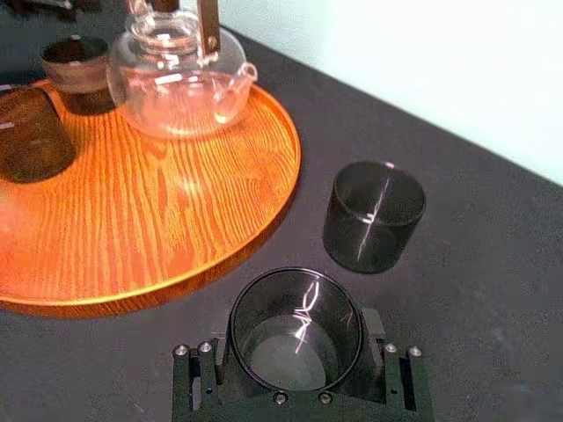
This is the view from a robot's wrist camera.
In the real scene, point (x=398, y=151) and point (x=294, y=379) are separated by 26.1 cm, point to point.
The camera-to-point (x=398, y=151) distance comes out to 36.2 cm.
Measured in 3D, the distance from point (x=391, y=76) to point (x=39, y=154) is 37.9 cm.
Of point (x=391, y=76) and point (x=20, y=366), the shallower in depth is point (x=20, y=366).
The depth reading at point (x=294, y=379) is 18.8 cm.
